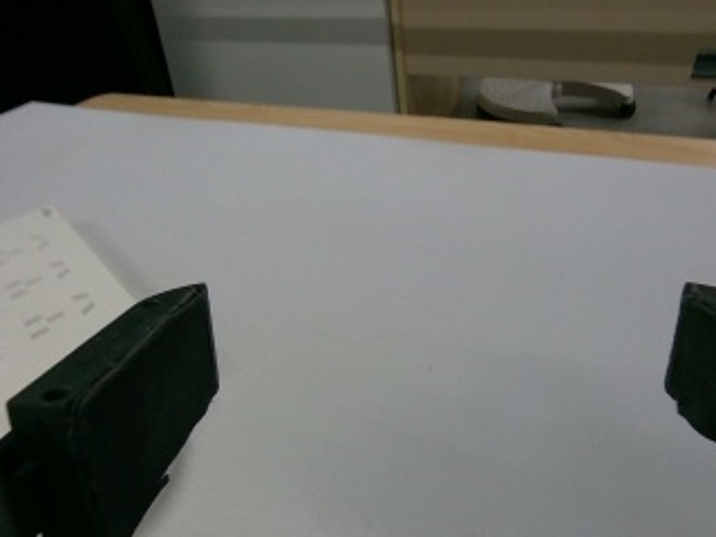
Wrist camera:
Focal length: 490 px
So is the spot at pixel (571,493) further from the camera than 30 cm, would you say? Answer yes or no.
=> no
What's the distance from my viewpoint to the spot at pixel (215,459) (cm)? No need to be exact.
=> 21 cm
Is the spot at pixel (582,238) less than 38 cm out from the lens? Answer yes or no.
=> yes
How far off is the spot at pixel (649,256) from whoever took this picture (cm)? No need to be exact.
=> 27 cm
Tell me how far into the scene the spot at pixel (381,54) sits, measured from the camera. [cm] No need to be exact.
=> 148 cm
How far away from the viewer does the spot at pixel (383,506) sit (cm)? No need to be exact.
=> 18 cm
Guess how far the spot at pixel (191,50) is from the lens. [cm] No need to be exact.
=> 174 cm
